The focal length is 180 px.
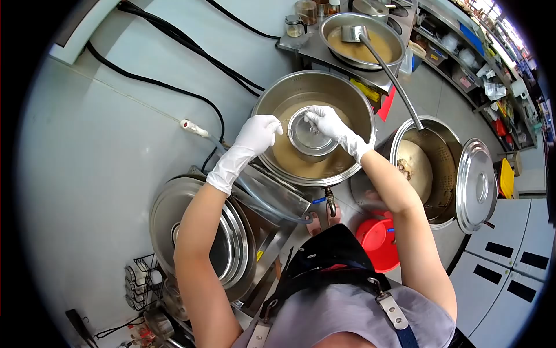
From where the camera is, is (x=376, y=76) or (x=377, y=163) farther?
(x=376, y=76)

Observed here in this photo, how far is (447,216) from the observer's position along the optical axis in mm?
529

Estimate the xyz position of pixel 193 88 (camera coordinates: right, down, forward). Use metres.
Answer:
(-0.325, -0.320, 0.474)

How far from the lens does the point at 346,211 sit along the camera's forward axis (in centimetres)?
131.9

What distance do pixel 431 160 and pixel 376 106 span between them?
0.418 m

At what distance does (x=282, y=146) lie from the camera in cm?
90.3

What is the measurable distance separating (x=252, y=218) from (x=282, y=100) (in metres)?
0.494

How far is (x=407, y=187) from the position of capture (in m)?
0.285

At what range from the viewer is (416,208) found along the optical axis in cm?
26.6

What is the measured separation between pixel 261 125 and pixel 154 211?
51.8 centimetres

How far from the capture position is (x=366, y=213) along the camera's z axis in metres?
1.285

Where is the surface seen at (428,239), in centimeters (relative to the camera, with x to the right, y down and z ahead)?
(24.3, 9.9, 22.8)

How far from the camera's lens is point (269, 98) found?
2.061 feet

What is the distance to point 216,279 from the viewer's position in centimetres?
25.6

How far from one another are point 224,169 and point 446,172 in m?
0.930

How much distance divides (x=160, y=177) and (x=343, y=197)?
1189 mm

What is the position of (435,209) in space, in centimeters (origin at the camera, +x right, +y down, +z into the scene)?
(71.0, 12.9, 63.9)

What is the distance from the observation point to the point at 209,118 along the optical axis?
611mm

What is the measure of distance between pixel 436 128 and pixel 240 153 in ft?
2.611
